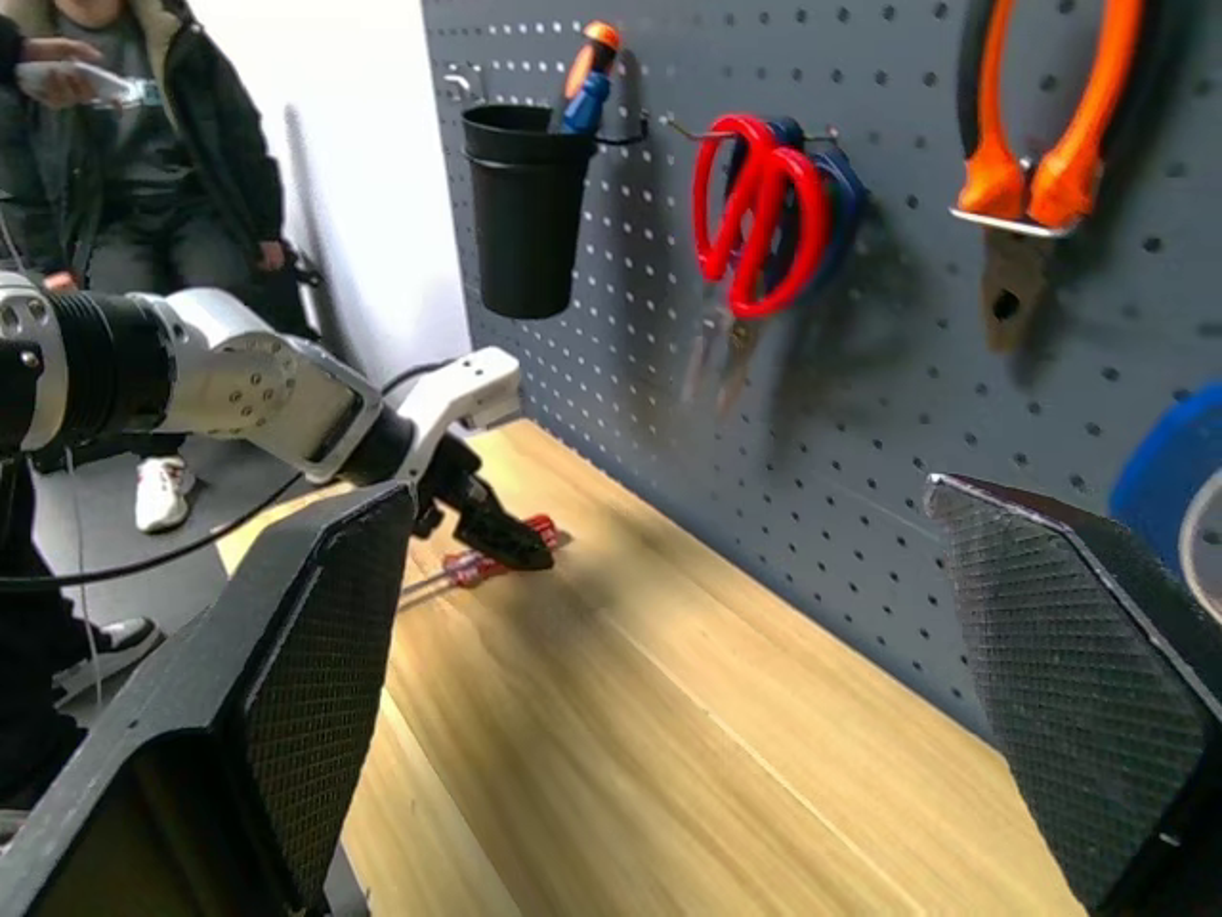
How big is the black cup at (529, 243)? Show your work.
Actual span ≈ 13.3 cm
Edges: (529, 107), (529, 318)
Span in pixels = 318 - 107 = 211 px
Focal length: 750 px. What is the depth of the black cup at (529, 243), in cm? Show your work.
Distance from the camera = focal length · actual span / span in pixels = 750 · 13.3 / 211 = 47.3 cm
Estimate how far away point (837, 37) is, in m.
0.333
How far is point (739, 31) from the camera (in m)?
0.377
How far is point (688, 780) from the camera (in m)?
0.375
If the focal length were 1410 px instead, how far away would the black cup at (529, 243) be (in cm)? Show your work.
Distance from the camera = focal length · actual span / span in pixels = 1410 · 13.3 / 211 = 88.9 cm
